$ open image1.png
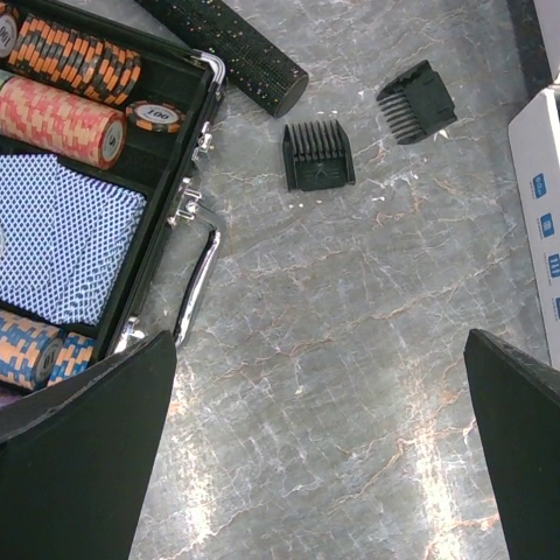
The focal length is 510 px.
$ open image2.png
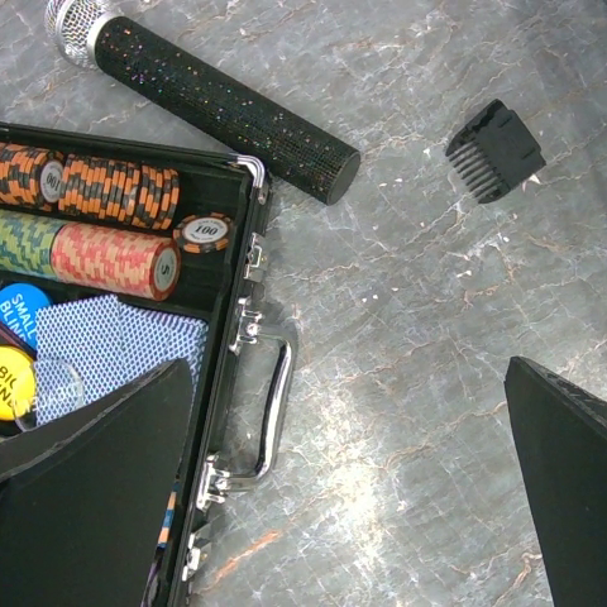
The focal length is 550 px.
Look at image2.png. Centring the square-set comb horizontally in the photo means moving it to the left.
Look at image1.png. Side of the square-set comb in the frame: right.
